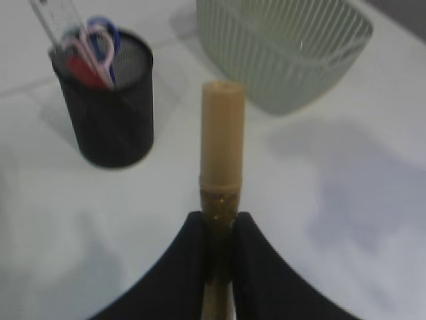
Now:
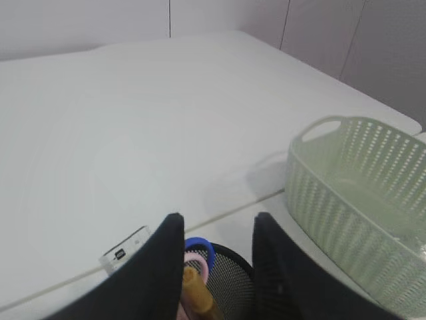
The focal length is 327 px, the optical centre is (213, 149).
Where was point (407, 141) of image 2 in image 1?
out of view
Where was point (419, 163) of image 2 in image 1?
out of view
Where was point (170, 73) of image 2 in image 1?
out of view
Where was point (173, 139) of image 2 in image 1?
out of view
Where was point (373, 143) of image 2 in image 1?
out of view
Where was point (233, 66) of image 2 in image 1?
out of view
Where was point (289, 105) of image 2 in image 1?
out of view
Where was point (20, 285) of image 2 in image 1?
out of view
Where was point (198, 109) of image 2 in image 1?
out of view
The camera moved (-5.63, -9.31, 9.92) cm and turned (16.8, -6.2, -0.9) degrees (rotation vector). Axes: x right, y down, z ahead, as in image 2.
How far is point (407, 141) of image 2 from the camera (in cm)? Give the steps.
Same point in image 1: out of view, so can't triangulate
Depth by eye: about 40.0 cm
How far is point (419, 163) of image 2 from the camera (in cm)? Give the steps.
Same point in image 1: out of view, so can't triangulate
Depth by eye: about 39.3 cm
